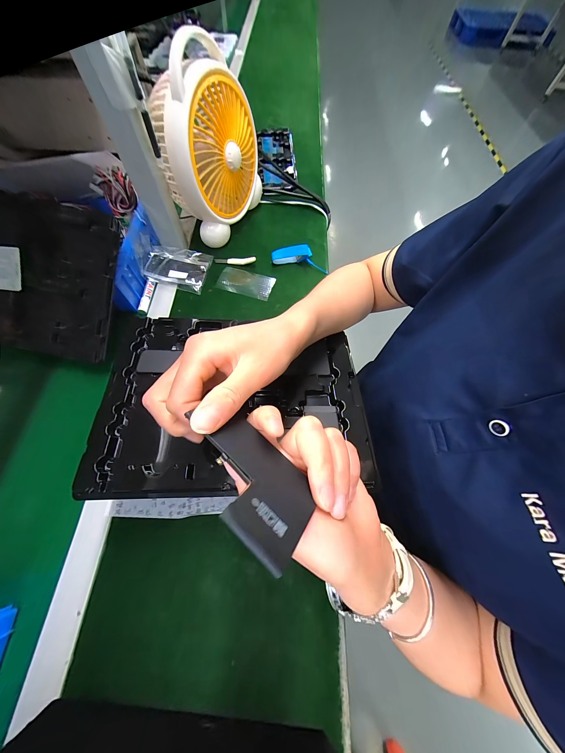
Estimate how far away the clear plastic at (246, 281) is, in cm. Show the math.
Edges: (219, 276), (272, 290)
Actual span ≈ 11.0 cm
Apparent span = √((272 - 219)² + (290 - 276)²) = 55 px
Focal length ≈ 240 px
Distance = focal length · actual span / apparent span = 240 · 11.0 / 55 = 48.0 cm
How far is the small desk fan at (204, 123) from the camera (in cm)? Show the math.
Edges: (176, 30), (228, 240)
Actual span ≈ 39.8 cm
Apparent span = √((228 - 176)² + (240 - 30)²) = 216 px
Distance = focal length · actual span / apparent span = 240 · 39.8 / 216 = 44.2 cm
